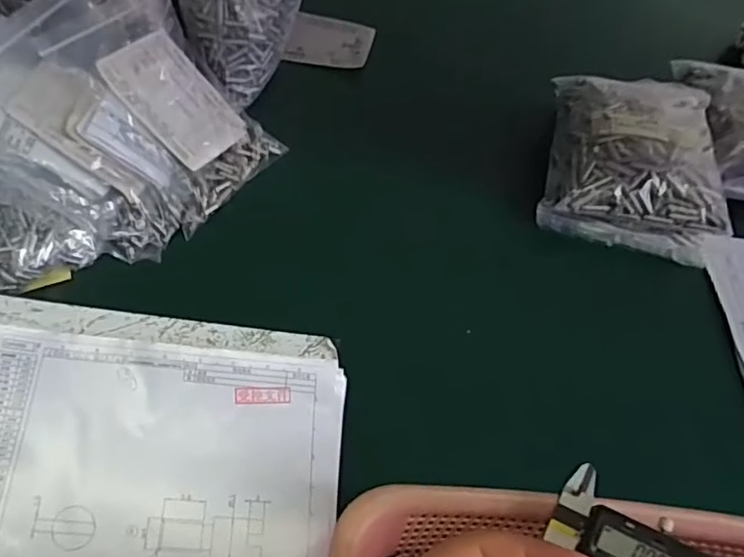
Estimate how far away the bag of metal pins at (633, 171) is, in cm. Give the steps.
Opposite edges: (535, 215), (729, 216)
Real size ≈ 17.6 cm
Size in pixels = √((729 − 535)² + (216 − 215)²) = 194 px
Focal length ≈ 590 px
Distance from the camera = focal length × real size ÷ size in pixels = 590 × 17.6 ÷ 194 = 53.5 cm
